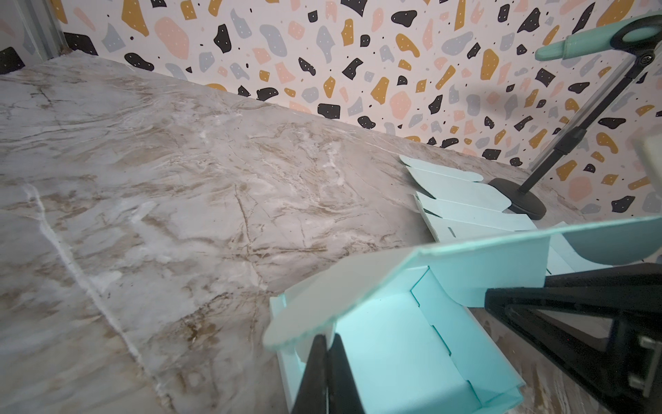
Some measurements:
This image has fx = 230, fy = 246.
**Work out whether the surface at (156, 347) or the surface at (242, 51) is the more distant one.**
That's the surface at (242, 51).

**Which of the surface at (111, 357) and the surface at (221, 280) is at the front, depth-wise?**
It looks like the surface at (111, 357) is nearer.

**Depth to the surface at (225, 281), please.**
About 0.202 m.

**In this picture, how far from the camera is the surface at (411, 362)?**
It's 0.195 m away.

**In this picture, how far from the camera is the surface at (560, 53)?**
Roughly 0.384 m from the viewpoint.

